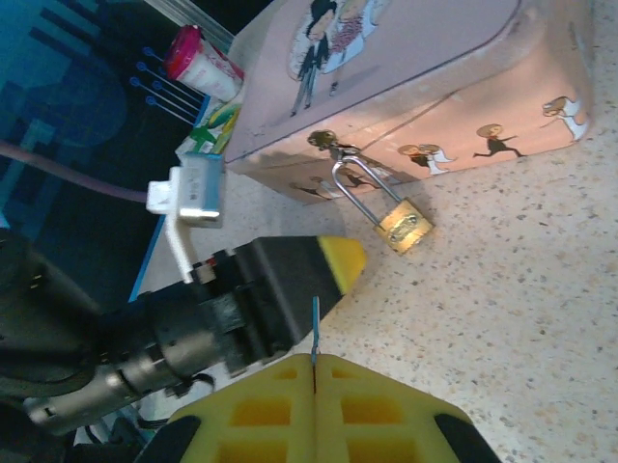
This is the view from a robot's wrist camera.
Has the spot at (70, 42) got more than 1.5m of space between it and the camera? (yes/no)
no

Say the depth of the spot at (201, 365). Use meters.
0.215m

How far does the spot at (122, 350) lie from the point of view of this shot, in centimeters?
20.2cm

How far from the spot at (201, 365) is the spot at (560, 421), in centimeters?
17.7cm

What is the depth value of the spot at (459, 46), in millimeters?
157mm

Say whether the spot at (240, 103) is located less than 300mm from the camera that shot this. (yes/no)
no

